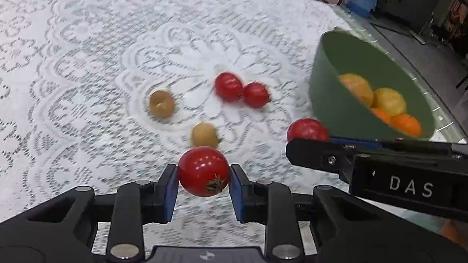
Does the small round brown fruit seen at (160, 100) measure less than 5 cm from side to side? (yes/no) Yes
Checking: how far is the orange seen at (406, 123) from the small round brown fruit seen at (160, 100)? 29.1 cm
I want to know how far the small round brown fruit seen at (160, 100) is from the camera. 26.4 cm
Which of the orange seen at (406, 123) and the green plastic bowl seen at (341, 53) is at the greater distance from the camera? The green plastic bowl
